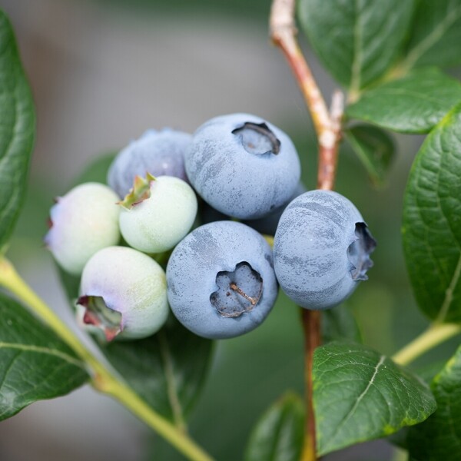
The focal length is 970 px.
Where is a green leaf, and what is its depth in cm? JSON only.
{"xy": [363, 396], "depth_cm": 12.1}
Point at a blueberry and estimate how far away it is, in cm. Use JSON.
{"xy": [321, 249], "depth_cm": 12.5}
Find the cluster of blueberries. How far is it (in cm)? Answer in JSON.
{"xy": [213, 250], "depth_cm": 12.8}
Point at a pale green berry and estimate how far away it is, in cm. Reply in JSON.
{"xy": [82, 225], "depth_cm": 14.0}
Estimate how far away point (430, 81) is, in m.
0.16
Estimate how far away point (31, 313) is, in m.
0.16
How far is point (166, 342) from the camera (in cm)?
16.6
